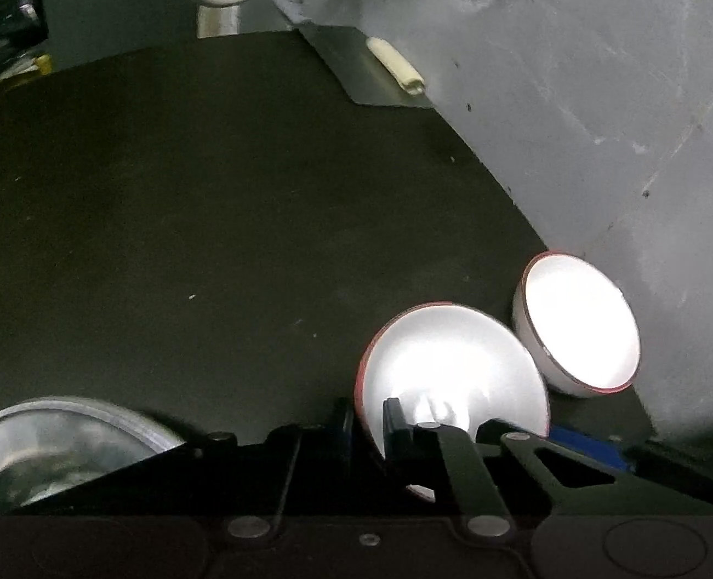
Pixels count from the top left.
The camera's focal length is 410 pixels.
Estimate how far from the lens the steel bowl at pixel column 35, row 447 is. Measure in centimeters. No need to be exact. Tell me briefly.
The camera is 12 cm from the steel bowl at pixel column 35, row 447.
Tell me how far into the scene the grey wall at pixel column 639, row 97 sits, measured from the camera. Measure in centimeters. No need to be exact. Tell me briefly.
Somewhere near 18 cm.
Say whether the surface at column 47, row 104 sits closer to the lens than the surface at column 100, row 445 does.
No
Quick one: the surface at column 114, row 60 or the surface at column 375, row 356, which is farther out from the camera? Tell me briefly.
The surface at column 114, row 60, by depth.
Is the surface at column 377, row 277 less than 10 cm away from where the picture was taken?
No
